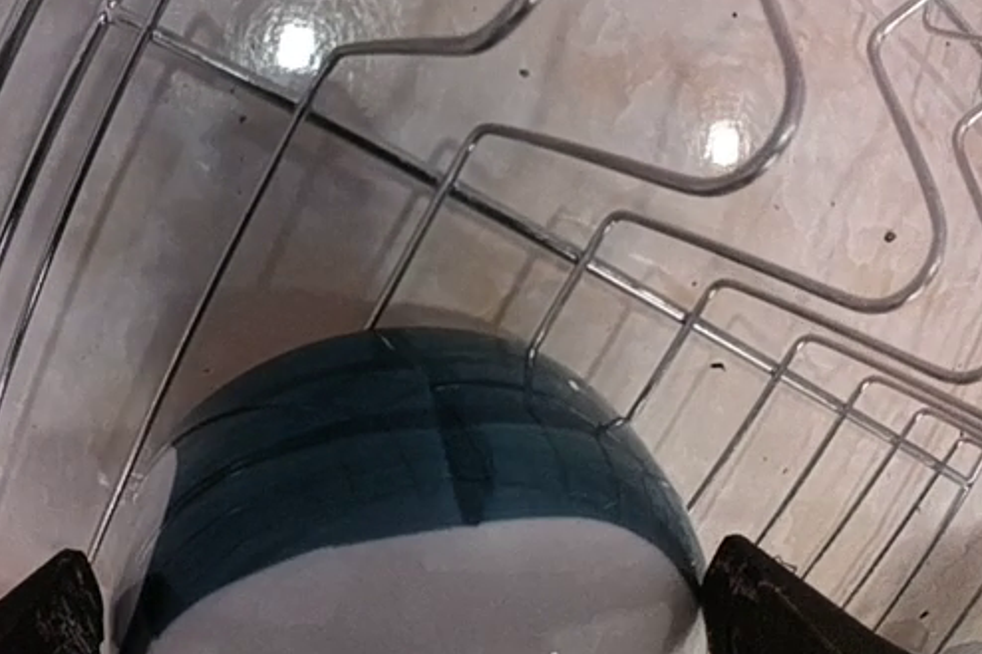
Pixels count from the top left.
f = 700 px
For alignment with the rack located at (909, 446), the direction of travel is right.
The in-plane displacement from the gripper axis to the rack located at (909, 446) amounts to 0.181 m to the right and 0.062 m down.
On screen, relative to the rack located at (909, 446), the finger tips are lower.
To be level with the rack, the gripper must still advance 0.079 m.
